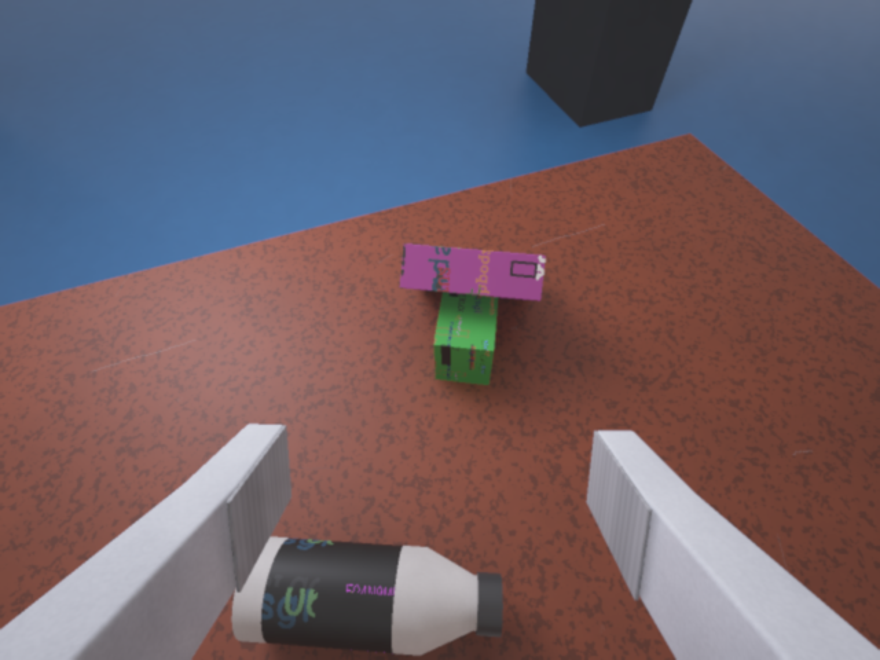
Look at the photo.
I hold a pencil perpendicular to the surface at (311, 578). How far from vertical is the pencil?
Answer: about 7°
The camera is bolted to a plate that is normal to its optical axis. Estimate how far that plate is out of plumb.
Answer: about 55°
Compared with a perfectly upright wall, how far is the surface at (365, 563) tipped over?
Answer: about 60°
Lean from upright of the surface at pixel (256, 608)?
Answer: about 63°
